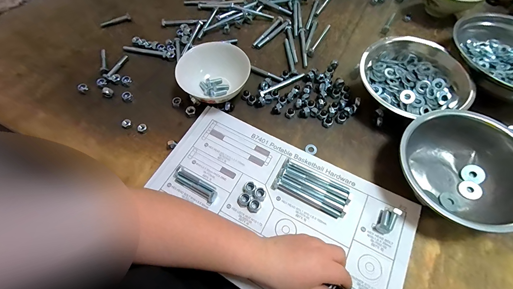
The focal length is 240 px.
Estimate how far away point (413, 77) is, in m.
0.404
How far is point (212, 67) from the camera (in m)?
0.413
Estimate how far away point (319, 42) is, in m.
0.520
